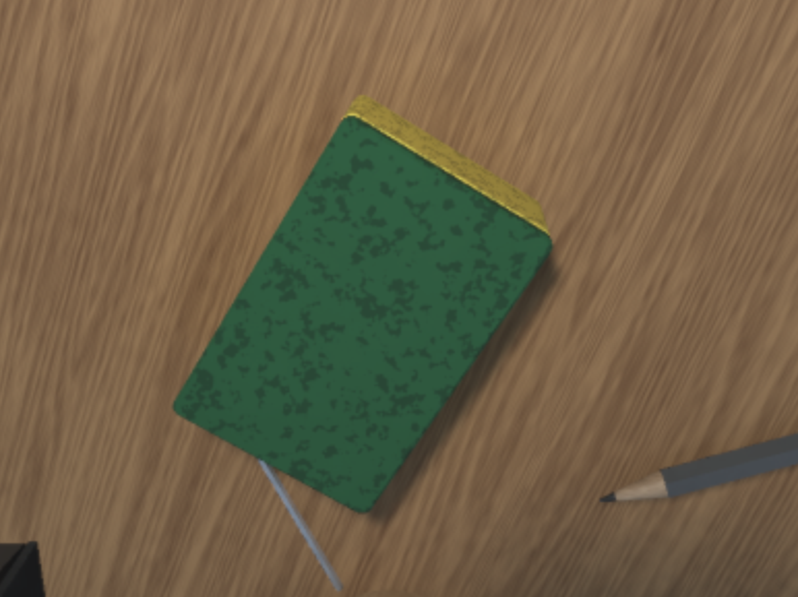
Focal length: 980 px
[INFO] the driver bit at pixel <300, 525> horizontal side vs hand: left
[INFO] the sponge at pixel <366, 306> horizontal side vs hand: left
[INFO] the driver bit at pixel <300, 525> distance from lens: 343 mm
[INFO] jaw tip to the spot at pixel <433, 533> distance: 231 mm
